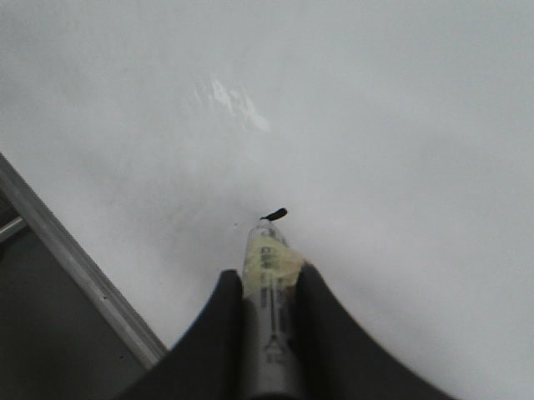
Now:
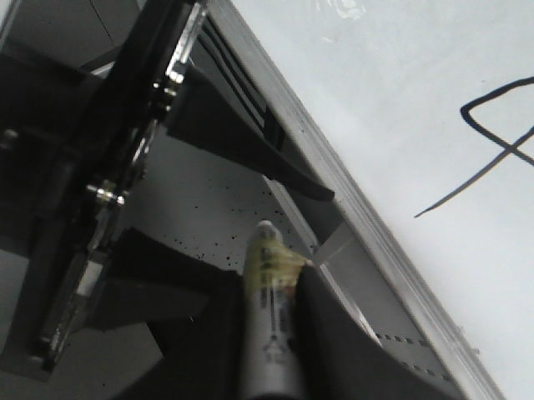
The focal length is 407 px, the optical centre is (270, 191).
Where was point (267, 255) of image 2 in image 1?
moved
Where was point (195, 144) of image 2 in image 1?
moved
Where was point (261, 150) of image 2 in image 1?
moved
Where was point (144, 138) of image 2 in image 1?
moved
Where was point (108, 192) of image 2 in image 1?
moved
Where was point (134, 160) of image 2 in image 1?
moved
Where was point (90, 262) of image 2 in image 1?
moved
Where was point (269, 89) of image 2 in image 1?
[67, 260]
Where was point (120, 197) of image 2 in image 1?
moved
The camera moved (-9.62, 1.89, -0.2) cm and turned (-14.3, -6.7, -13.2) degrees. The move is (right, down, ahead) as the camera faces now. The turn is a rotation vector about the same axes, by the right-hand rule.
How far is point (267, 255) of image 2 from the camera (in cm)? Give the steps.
In image 1: it moved, so can't triangulate
Depth by eye ≈ 13.1 cm
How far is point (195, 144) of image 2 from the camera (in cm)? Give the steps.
In image 1: it moved, so can't triangulate
Depth by eye ≈ 13.2 cm
